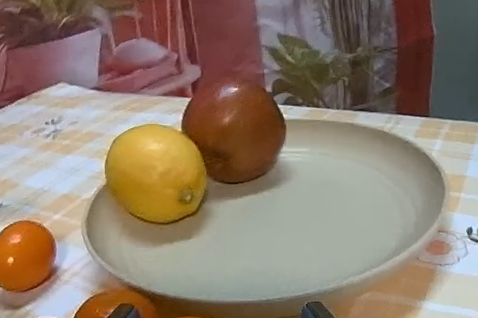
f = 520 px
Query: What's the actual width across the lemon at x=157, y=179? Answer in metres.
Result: 0.057 metres wide.
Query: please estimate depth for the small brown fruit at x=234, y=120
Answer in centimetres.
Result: Depth: 30.1 centimetres.
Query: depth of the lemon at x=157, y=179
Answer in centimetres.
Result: It's roughly 27.2 centimetres from the lens.
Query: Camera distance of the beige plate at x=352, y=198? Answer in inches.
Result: The depth is 11.4 inches.
